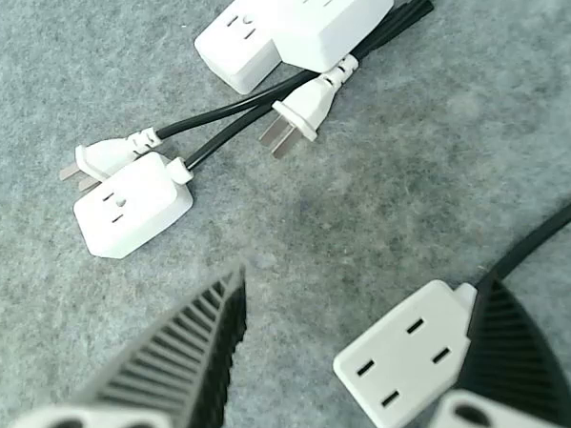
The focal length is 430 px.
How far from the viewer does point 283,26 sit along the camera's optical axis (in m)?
0.17

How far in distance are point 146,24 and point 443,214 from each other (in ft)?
0.60

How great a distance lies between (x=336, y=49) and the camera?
0.557 ft

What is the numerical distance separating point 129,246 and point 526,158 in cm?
16.8

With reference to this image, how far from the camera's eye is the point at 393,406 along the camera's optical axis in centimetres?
13.5

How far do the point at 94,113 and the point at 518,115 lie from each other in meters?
0.20

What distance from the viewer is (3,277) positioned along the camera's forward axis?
22.6 cm

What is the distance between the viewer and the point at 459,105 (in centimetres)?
17.1

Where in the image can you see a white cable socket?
(407,365)

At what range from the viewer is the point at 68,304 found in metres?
0.21

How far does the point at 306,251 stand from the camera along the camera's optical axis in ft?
0.58

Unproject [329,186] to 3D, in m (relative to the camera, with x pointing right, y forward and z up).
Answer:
(0.019, 0.181, 0.012)

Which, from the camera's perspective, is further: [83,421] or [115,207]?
[115,207]

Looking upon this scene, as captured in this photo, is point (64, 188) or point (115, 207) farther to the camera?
point (64, 188)

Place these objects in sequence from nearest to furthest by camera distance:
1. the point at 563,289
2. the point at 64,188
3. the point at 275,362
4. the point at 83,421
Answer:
the point at 83,421, the point at 563,289, the point at 275,362, the point at 64,188

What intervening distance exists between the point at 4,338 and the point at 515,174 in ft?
0.81

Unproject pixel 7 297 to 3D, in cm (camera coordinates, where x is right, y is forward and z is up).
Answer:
(-14.2, 22.2, -4.3)

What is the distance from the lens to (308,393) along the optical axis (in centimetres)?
16.6

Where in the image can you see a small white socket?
[133, 205]
